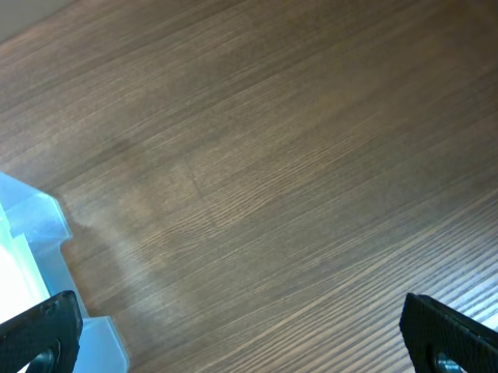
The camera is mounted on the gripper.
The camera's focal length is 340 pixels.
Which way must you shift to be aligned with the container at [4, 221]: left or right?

Left

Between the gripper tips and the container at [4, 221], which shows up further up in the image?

The container at [4, 221]

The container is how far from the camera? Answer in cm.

Roughly 27.6 centimeters

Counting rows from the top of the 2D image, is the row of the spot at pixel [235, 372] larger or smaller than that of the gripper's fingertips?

Larger

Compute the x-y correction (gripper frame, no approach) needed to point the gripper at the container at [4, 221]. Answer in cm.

20.4 centimeters left, 7.1 centimeters down

